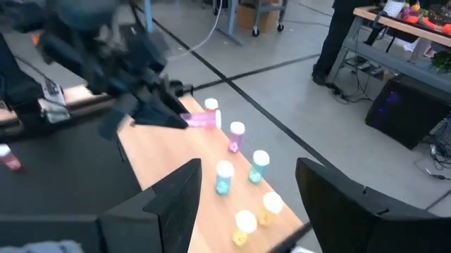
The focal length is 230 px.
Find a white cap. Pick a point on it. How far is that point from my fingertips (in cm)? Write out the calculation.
Where the fingertips would meet: pixel (248, 166), depth ≈ 10.9 cm
White cap: pixel (244, 218), depth ≈ 30.2 cm
Ahead = object depth − fingertip depth = 30.2 − 10.9 = 19.3 cm
Right of the fingertips ≈ 1.4 cm
Down from the fingertips ≈ 10.2 cm
Total distance = √(ahead² + right² + down²) = √(19.3² + 1.4² + 10.2²) = 21.9 cm
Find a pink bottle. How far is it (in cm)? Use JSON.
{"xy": [10, 160], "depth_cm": 52.2}
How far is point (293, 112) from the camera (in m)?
2.248
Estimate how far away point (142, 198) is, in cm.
6.6
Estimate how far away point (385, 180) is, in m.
1.747
